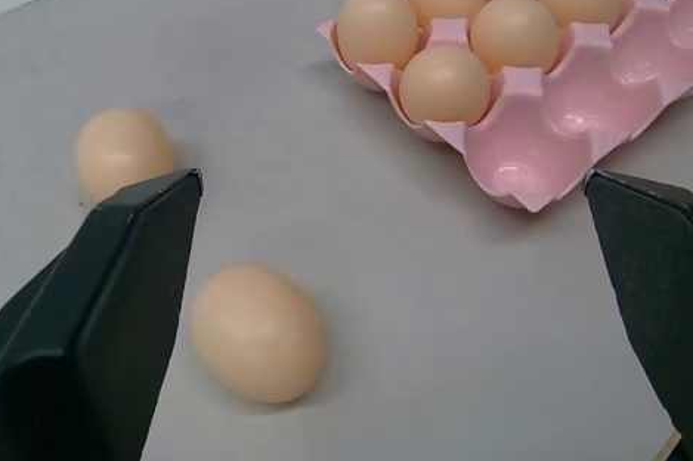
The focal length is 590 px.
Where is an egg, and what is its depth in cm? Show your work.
Pixel: (257, 328)
Edge pixels: (207, 282), (312, 388)
Span in pixels = √((312 - 207)² + (388 - 282)²) = 149 px
Real span ≈ 4.5 cm
Distance from the camera = focal length × real span / span in pixels = 590 × 4.5 / 149 = 17.8 cm
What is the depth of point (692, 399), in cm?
7.4
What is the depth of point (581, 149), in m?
0.23
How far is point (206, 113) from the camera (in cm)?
27.3
